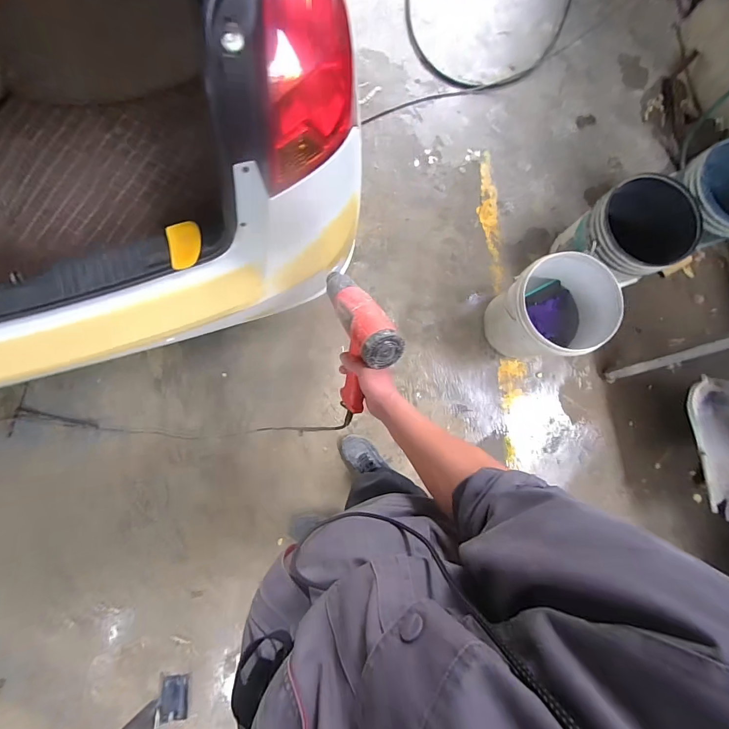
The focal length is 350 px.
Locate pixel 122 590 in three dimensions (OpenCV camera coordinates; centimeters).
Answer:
(-87.3, 81.1, 129.9)

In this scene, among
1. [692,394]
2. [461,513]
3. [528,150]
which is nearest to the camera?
[461,513]

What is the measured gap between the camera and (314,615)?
30.8cm

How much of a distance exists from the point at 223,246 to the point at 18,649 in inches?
67.40

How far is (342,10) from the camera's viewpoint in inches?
19.00

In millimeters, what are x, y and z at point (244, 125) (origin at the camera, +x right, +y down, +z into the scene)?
(-182, -363, 520)

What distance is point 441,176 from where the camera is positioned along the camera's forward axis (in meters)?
1.499

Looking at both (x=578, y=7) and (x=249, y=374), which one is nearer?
(x=249, y=374)

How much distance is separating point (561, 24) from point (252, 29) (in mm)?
1881

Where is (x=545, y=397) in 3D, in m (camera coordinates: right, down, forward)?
(0.731, 0.132, 1.451)

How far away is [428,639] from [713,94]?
8.151 ft

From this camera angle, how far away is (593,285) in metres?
1.145

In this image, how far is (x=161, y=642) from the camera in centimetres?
129.0

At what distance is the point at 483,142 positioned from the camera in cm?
151.7

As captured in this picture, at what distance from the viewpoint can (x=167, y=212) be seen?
873 millimetres

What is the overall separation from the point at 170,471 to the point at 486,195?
1.698 metres

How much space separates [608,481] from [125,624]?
73.20 inches

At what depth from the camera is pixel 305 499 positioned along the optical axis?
4.399 feet

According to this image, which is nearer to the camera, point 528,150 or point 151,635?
point 151,635

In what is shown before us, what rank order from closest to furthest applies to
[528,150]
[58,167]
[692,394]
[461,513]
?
[461,513] < [58,167] < [692,394] < [528,150]

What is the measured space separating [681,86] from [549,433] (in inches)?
65.66

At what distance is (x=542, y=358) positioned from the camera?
145.7 centimetres
